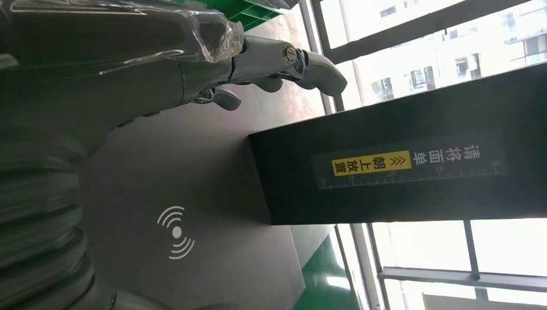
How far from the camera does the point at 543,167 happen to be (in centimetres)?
25.4
